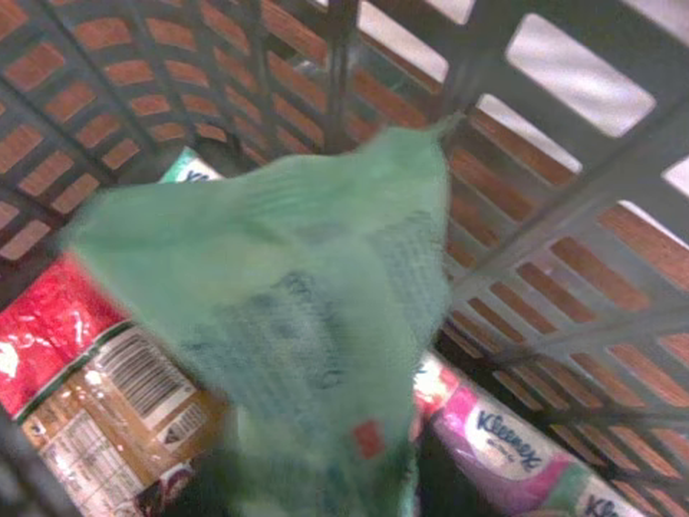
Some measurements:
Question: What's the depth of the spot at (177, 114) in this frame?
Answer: 241 mm

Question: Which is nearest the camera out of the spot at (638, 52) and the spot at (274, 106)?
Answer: The spot at (638, 52)

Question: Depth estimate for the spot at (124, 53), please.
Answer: 200 mm

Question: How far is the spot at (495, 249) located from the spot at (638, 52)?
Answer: 82 mm

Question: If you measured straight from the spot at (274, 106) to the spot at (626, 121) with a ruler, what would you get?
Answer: 136 mm

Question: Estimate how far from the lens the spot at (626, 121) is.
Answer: 81 mm

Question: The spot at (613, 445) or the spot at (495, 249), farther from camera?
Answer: The spot at (613, 445)

